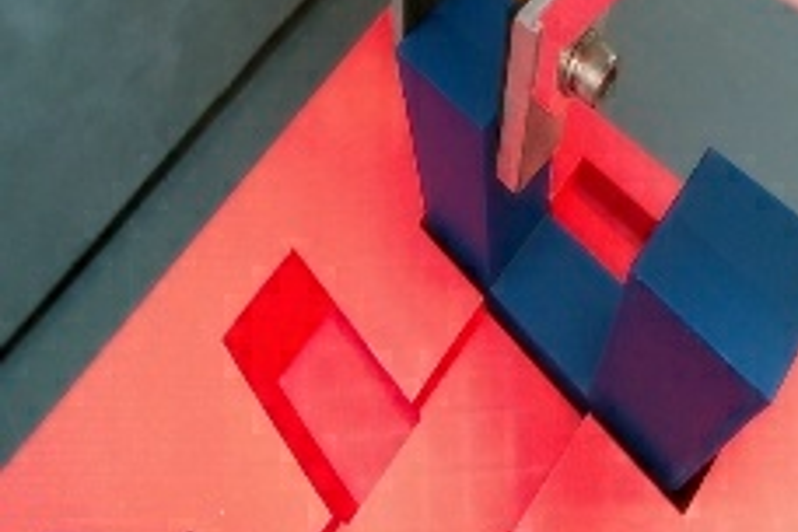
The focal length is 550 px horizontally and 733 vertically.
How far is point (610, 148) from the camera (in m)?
0.19
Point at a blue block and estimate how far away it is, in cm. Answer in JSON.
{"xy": [722, 299], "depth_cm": 10.8}
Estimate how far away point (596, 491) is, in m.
0.15
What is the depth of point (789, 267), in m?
0.11
